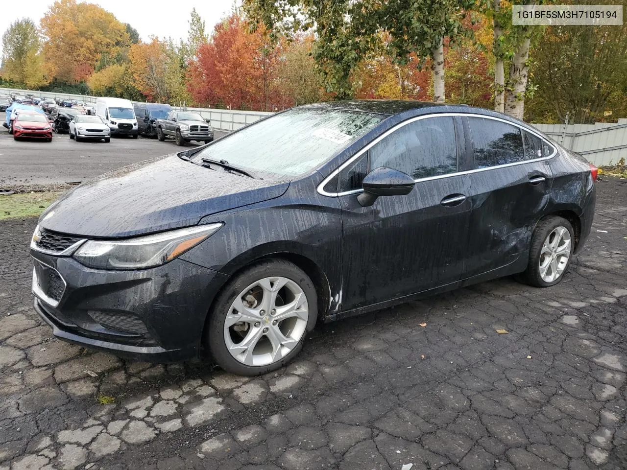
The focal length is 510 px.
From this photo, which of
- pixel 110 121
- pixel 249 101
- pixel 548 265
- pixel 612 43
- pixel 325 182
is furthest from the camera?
pixel 249 101

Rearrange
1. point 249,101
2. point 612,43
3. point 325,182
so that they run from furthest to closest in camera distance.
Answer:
point 249,101, point 612,43, point 325,182

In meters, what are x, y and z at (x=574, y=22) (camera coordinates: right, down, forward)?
(7.32, -5.97, 14.39)

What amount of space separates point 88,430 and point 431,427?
1.76m

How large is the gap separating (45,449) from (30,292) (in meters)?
2.32

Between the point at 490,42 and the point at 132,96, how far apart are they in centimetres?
5433

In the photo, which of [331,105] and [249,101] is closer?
[331,105]

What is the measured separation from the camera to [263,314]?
305 centimetres

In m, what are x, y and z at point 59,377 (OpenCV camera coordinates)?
(-1.52, 0.85, 3.07)

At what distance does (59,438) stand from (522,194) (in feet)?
12.0

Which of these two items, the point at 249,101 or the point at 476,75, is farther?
the point at 249,101

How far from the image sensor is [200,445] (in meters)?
2.51

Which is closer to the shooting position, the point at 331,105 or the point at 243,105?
the point at 331,105

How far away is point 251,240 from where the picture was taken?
2.88 metres

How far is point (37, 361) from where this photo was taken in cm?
326

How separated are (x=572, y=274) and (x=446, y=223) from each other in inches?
91.4

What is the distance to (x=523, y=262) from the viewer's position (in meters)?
4.47

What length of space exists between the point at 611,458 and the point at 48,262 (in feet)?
10.3

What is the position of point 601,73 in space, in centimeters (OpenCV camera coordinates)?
(925, -520, 1648)

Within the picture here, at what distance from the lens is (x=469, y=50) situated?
22016 mm

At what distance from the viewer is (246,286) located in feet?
9.59

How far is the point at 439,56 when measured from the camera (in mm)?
11086

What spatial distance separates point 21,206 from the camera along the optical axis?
315 inches
